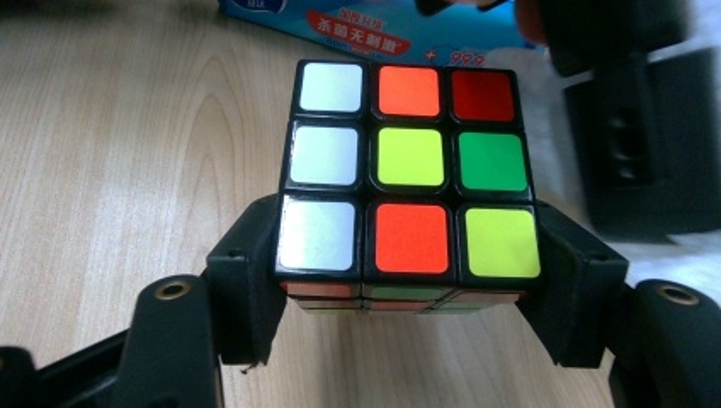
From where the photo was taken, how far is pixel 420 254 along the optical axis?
68 millimetres

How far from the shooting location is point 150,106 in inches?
7.66

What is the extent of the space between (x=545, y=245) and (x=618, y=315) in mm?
16

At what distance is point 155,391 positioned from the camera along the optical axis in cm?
4.1

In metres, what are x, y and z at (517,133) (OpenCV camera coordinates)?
(0.034, -0.015, 0.078)

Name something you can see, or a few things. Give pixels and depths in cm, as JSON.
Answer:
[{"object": "puzzle cube", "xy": [408, 175], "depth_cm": 7.4}]

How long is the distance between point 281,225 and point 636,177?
0.069 m

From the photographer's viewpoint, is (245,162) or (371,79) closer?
(371,79)

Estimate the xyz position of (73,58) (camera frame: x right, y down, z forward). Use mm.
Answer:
(-154, -78, 198)

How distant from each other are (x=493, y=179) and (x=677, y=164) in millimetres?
32

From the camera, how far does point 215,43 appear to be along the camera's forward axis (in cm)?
22.1

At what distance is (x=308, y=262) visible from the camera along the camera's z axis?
6.7 centimetres

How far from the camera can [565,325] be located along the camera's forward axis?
64 mm

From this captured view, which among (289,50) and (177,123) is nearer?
(177,123)

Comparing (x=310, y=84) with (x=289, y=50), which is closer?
(x=310, y=84)

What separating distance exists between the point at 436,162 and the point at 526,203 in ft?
0.064

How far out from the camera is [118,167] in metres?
0.177

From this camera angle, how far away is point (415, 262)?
0.067m
